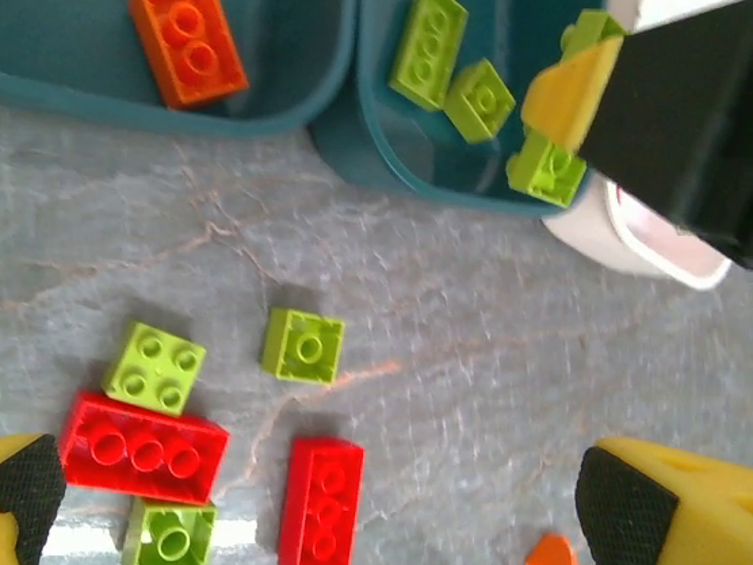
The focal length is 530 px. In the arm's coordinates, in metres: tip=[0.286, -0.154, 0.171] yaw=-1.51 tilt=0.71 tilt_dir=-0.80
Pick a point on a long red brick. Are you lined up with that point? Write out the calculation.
Long red brick: at (144, 446)
Going straight down, the gripper lands at: (132, 350)
Offset right in the picture: about 0.005 m
Offset up in the picture: about -0.040 m
Picture right, in the arm's axes = (cos(yaw), sin(yaw)) = (cos(-1.51), sin(-1.51)) = (0.061, -0.998)
Picture up, in the arm's axes = (-sin(yaw), cos(yaw)) = (0.998, 0.061)
Move = offset right * picture right + offset up * picture up = 0.005 * (0.061, -0.998) + (-0.040) * (0.998, 0.061) = (-0.040, -0.007) m
New position = tip + move = (0.286, -0.154) + (-0.040, -0.007) = (0.246, -0.161) m
Distance to move = sqrt((-0.040)^2 + (-0.007)^2) = 0.041 m
Lined up (within 0.02 m)? 0.041 >= 0.02, so no
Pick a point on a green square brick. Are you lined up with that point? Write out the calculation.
Green square brick: at (156, 367)
Going straight down, the gripper lands at: (132, 350)
Offset right in the picture: about 0.010 m
Offset up in the picture: about -0.008 m
Picture right, in the arm's axes = (cos(yaw), sin(yaw)) = (cos(-1.51), sin(-1.51)) = (0.061, -0.998)
Picture up, in the arm's axes = (-sin(yaw), cos(yaw)) = (0.998, 0.061)
Move = offset right * picture right + offset up * picture up = 0.010 * (0.061, -0.998) + (-0.008) * (0.998, 0.061) = (-0.007, -0.010) m
New position = tip + move = (0.286, -0.154) + (-0.007, -0.010) = (0.279, -0.164) m
Distance to move = sqrt((-0.007)^2 + (-0.010)^2) = 0.012 m
Lined up (within 0.02 m)? 0.012 < 0.02, so yes
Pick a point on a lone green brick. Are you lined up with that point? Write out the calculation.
Lone green brick: at (302, 346)
Going straight down, the gripper lands at: (132, 350)
Offset right in the picture: about 0.081 m
Offset up in the picture: about -0.007 m
Picture right, in the arm's axes = (cos(yaw), sin(yaw)) = (cos(-1.51), sin(-1.51)) = (0.061, -0.998)
Picture up, in the arm's axes = (-sin(yaw), cos(yaw)) = (0.998, 0.061)
Move = offset right * picture right + offset up * picture up = 0.081 * (0.061, -0.998) + (-0.007) * (0.998, 0.061) = (-0.002, -0.081) m
New position = tip + move = (0.286, -0.154) + (-0.002, -0.081) = (0.284, -0.235) m
Distance to move = sqrt((-0.002)^2 + (-0.081)^2) = 0.081 m
Lined up (within 0.02 m)? 0.081 >= 0.02, so no
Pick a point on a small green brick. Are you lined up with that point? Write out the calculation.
Small green brick: at (171, 541)
Going straight down, the gripper lands at: (132, 350)
Offset right in the picture: about 0.015 m
Offset up in the picture: about -0.083 m
Picture right, in the arm's axes = (cos(yaw), sin(yaw)) = (cos(-1.51), sin(-1.51)) = (0.061, -0.998)
Picture up, in the arm's axes = (-sin(yaw), cos(yaw)) = (0.998, 0.061)
Move = offset right * picture right + offset up * picture up = 0.015 * (0.061, -0.998) + (-0.083) * (0.998, 0.061) = (-0.082, -0.020) m
New position = tip + move = (0.286, -0.154) + (-0.082, -0.020) = (0.204, -0.174) m
Distance to move = sqrt((-0.082)^2 + (-0.020)^2) = 0.084 m
Lined up (within 0.02 m)? 0.084 >= 0.02, so no
